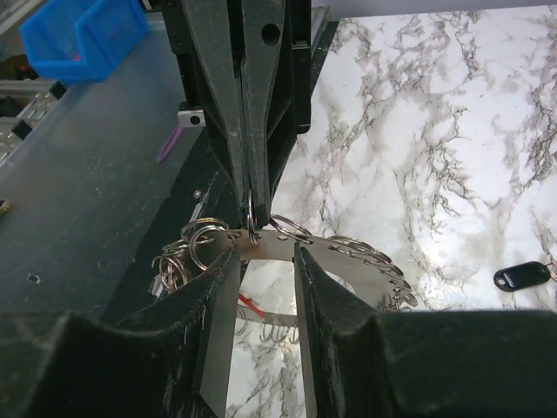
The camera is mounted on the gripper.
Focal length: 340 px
If the hand keeps moving straight where it points, how far until the fingertips are level with the black key at <533, 273>?
a. 7.7 cm
b. 14.2 cm
Answer: a
left/right distance from the fingertips to the black key at <533, 273>
a. left 24.4 cm
b. right 24.4 cm
Answer: b
